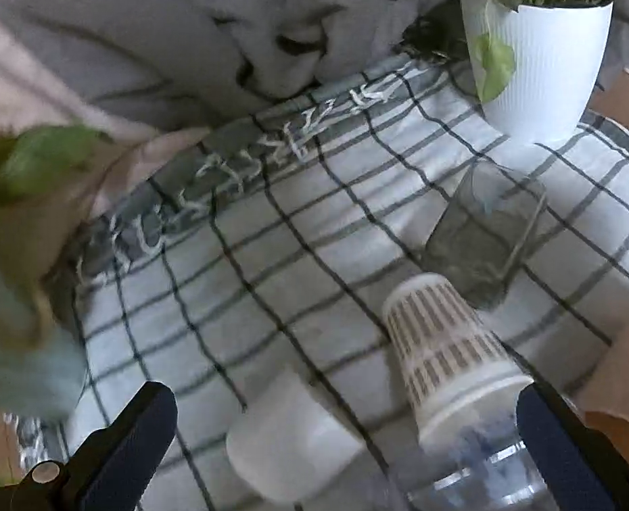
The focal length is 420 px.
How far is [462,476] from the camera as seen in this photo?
17.0 centimetres

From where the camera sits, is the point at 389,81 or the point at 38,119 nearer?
the point at 38,119

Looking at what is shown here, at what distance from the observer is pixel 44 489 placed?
59 mm

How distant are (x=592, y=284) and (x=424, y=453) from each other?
7.36 inches

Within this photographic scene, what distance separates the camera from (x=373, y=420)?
25.9 centimetres

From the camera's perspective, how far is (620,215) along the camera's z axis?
0.935 ft

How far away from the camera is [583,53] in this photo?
0.259 metres

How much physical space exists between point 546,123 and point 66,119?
451 mm

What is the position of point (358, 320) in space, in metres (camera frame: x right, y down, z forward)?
(0.032, 0.048, 0.305)

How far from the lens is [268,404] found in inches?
8.79

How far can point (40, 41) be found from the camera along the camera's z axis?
292mm

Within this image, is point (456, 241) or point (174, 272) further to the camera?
point (174, 272)

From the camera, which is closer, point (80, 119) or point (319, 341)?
point (319, 341)

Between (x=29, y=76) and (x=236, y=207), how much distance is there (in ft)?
0.839

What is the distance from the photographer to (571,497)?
0.214 feet

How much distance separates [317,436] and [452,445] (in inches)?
2.79

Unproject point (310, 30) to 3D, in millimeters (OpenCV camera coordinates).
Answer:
(-8, -218, 361)
